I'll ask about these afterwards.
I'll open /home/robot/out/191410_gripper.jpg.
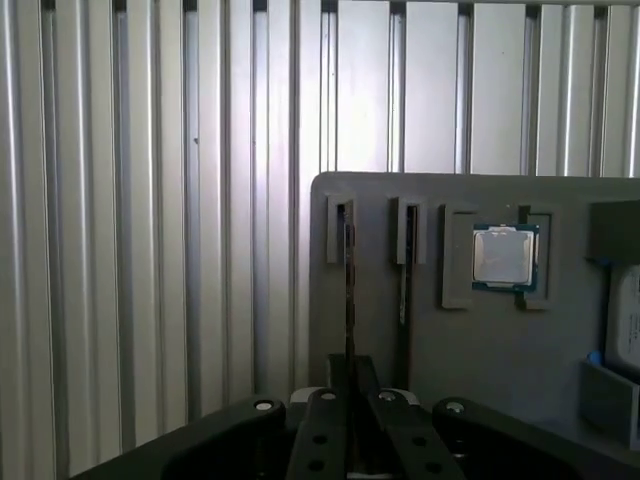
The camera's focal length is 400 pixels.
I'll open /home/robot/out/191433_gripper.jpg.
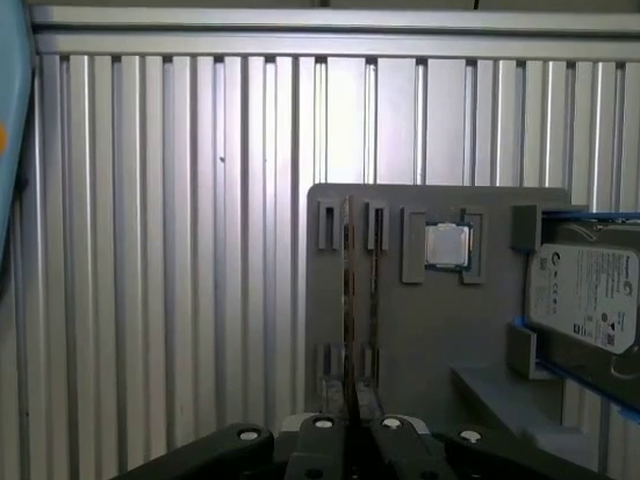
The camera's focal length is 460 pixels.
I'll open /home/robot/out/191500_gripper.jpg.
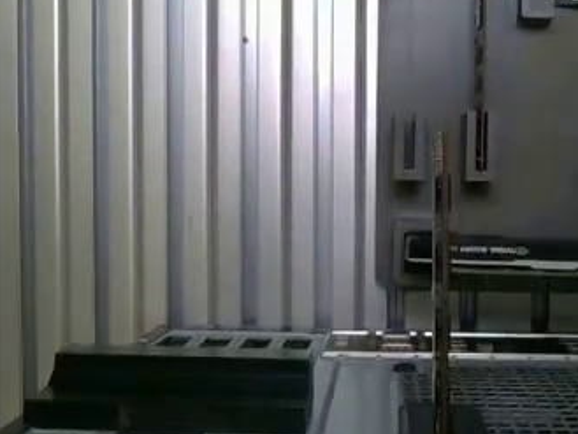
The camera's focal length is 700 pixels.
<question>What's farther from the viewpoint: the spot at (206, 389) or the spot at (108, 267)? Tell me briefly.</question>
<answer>the spot at (108, 267)</answer>
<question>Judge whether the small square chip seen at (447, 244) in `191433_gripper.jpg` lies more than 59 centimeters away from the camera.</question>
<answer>No.</answer>
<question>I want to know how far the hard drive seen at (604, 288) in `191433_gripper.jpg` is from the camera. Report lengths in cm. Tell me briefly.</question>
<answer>26.5 centimeters.</answer>
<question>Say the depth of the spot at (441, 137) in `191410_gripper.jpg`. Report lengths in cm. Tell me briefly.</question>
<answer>The camera is 22.8 centimeters from the spot at (441, 137) in `191410_gripper.jpg`.</answer>
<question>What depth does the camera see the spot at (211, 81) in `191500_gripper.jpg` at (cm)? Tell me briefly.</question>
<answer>About 37.8 centimeters from the camera.</answer>
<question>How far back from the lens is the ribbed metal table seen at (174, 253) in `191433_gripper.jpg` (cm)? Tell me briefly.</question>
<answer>It's roughly 36.0 centimeters from the lens.</answer>
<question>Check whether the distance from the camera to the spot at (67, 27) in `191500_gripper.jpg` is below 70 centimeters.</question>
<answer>Yes.</answer>
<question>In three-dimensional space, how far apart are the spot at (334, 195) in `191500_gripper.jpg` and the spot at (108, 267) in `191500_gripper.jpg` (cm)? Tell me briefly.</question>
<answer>Around 12.8 centimeters.</answer>
